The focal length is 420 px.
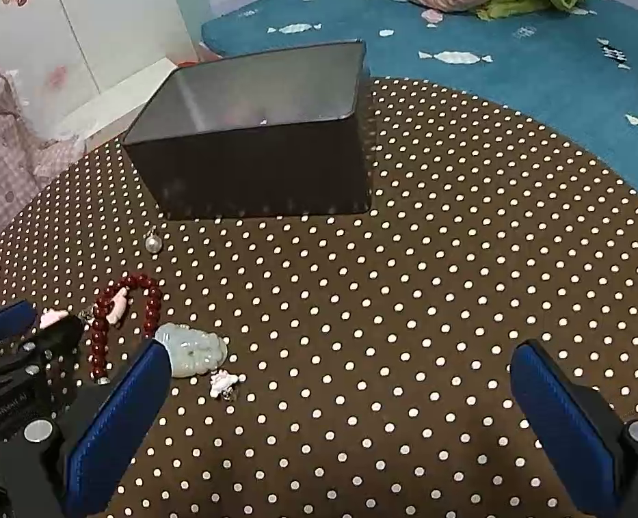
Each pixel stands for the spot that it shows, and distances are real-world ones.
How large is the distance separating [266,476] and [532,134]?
0.877ft

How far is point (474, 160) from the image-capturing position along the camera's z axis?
0.255m

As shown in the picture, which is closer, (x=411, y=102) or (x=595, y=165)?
(x=595, y=165)

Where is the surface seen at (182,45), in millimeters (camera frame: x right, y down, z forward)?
(-499, -754, 1317)

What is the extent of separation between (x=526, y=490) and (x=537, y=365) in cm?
8.6

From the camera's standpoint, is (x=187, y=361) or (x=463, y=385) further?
(x=187, y=361)

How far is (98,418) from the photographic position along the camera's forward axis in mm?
77

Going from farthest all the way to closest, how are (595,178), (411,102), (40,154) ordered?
(40,154)
(411,102)
(595,178)

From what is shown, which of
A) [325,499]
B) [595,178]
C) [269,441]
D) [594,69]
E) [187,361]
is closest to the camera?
[325,499]

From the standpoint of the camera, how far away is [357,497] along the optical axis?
0.153 meters

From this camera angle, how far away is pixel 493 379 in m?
0.171

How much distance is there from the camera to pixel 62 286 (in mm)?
262

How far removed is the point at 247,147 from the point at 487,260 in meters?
0.140

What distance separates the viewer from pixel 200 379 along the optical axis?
20.2 cm

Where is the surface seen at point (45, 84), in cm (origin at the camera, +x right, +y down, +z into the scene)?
(-93.1, -56.1, 111.0)

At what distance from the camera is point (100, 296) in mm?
249

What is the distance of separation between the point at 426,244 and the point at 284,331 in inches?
3.50

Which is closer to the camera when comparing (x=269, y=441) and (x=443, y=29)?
(x=269, y=441)

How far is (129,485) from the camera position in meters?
0.170

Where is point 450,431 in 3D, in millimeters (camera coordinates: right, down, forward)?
(54, 74, 162)

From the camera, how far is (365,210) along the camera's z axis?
0.806ft

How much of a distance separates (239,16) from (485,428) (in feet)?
4.761
